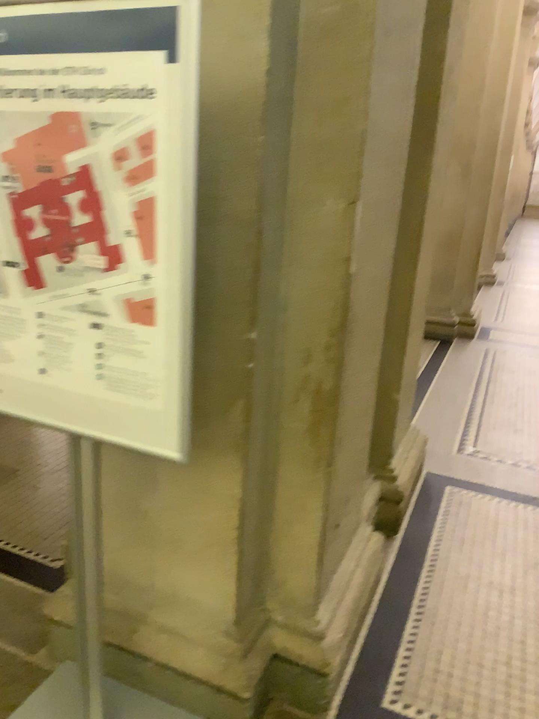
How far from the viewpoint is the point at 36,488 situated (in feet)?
9.37

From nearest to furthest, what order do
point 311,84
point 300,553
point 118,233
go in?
point 118,233 → point 311,84 → point 300,553

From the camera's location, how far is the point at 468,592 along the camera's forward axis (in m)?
2.33

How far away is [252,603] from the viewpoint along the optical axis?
1752 mm

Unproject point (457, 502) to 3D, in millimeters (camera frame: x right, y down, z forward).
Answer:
(955, 763, 3008)

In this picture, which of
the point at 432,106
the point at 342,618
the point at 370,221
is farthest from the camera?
the point at 432,106

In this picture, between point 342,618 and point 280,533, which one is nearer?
point 280,533

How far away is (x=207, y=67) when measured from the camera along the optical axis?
132 cm

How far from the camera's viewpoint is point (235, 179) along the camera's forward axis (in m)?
1.37

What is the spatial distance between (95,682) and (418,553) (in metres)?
1.48

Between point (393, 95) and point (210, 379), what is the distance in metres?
0.89

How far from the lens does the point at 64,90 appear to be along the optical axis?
1.12 m

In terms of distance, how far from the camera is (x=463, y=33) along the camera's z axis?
257 centimetres

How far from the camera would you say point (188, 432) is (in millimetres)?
1548

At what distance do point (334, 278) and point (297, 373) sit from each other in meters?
0.28

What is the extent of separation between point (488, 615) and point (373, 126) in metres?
1.79

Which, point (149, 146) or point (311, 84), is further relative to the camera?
point (311, 84)

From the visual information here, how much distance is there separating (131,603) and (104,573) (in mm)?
126

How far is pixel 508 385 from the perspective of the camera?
4805 millimetres

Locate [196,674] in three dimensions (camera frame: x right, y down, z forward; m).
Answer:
(-0.20, 0.91, 1.69)

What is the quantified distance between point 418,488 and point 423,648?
45.4 inches

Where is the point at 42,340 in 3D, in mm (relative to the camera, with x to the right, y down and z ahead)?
(-493, -26, 1299)

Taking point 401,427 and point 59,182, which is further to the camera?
point 401,427
